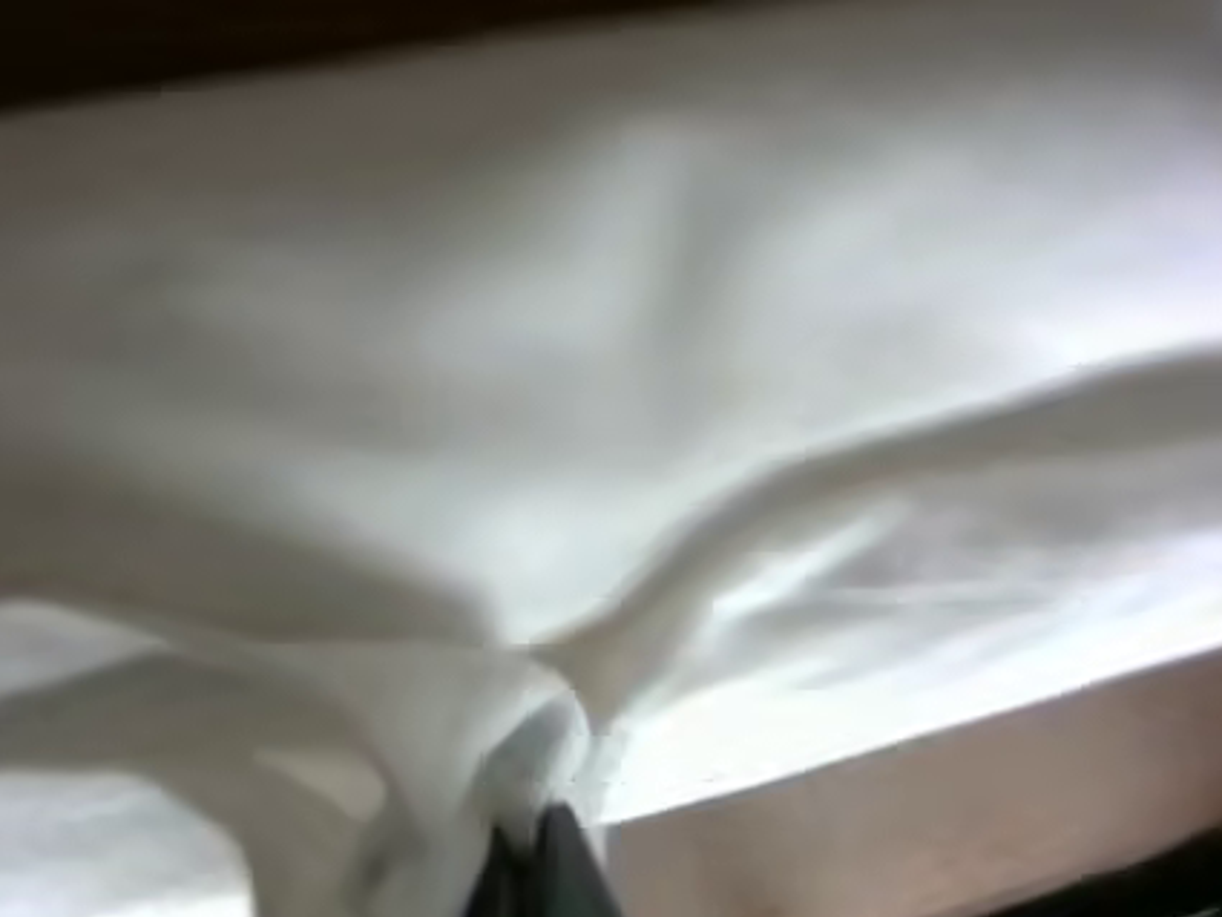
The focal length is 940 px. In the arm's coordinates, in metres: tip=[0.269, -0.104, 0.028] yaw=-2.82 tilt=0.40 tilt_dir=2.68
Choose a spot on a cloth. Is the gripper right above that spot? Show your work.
Cloth: at (314, 464)
Spot straight below the gripper: (434, 559)
Error right in the image ≈ -0.012 m
Error up in the image ≈ 0.017 m
Image right, in the arm's axes = (cos(yaw), sin(yaw)) = (cos(-2.82), sin(-2.82)) = (-0.949, -0.316)
Image up, in the arm's axes = (-sin(yaw), cos(yaw)) = (0.316, -0.949)
Move = error right * image right + error up * image up = -0.012 * (-0.949, -0.316) + 0.017 * (0.316, -0.949) = (0.017, -0.012) m
New position = tip + move = (0.269, -0.104) + (0.017, -0.012) = (0.286, -0.116) m
Length of the move = sqrt(0.017^2 + (-0.012)^2) = 0.021 m
Lined up (within 0.02 m)? 0.021 >= 0.02, so no
